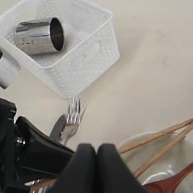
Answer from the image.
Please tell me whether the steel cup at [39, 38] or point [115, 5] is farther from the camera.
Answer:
point [115, 5]
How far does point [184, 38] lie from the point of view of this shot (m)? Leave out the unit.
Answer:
0.578
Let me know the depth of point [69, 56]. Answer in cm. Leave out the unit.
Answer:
49.6
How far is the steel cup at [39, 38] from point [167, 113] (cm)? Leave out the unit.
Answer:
26.9
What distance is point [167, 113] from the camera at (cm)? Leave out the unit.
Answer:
49.2
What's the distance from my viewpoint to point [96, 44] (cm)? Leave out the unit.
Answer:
52.7
